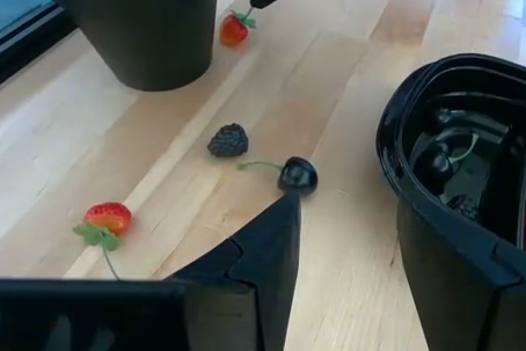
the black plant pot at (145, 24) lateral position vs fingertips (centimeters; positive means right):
-11.4
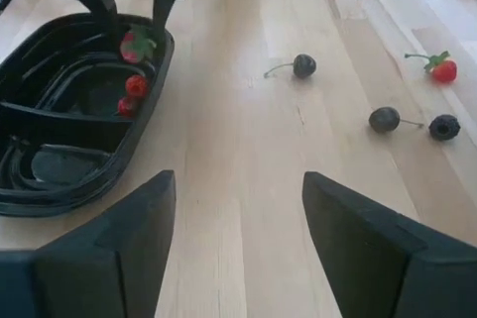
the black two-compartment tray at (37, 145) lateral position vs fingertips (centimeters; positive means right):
-17.3
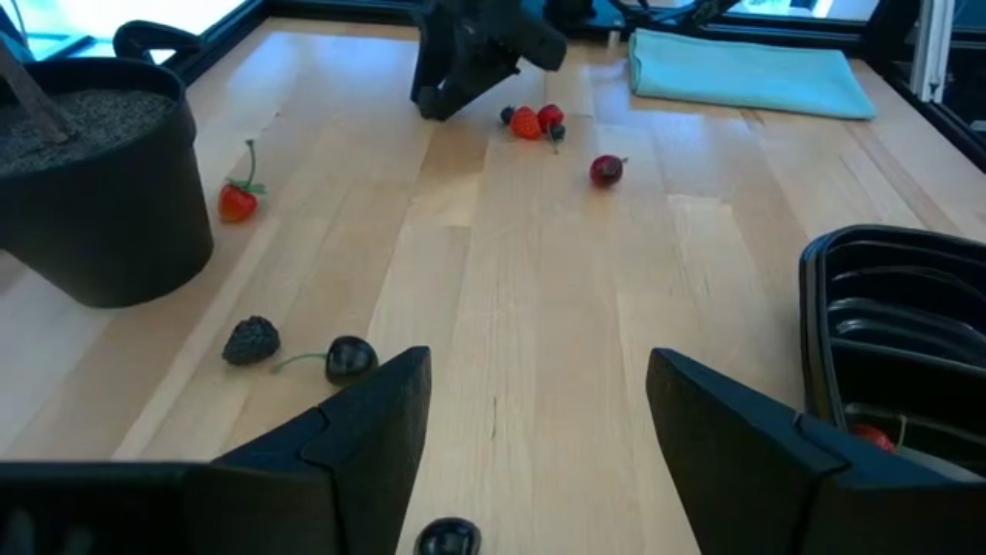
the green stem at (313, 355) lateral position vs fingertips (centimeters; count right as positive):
-10.6
